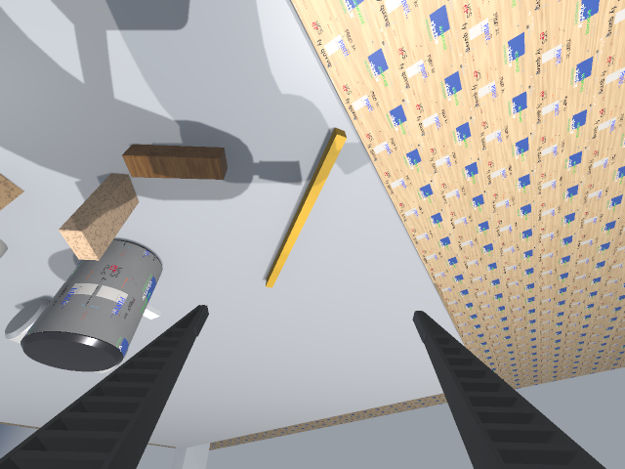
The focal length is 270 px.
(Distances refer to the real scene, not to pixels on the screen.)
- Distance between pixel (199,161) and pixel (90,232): 9.1 cm
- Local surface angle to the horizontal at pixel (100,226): 90 deg
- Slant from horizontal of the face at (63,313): 90 deg
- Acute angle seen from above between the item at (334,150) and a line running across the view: 68 deg
